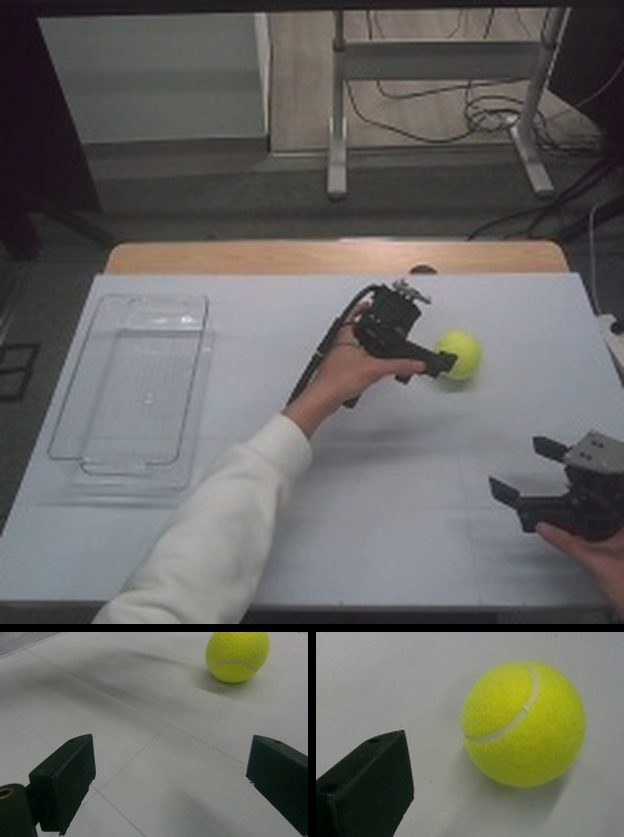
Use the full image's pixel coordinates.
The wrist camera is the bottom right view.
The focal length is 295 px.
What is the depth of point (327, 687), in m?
0.18
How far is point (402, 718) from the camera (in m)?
0.18
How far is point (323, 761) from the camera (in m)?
0.16
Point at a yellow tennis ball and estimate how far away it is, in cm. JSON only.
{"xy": [524, 723], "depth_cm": 13.1}
